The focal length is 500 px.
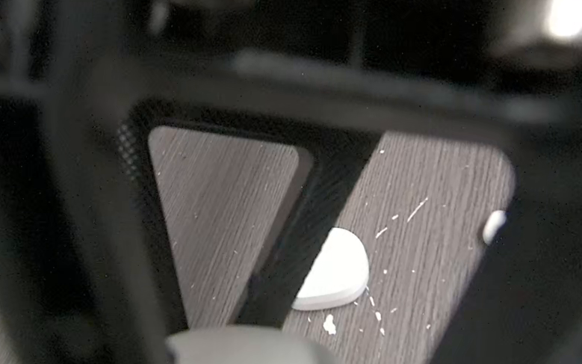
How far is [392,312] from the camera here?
0.302 meters

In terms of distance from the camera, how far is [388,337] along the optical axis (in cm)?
29.5

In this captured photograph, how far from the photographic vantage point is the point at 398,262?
12.55 inches

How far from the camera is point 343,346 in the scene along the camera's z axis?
0.297m

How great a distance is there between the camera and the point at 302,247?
0.116 m

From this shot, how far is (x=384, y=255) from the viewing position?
0.323 meters
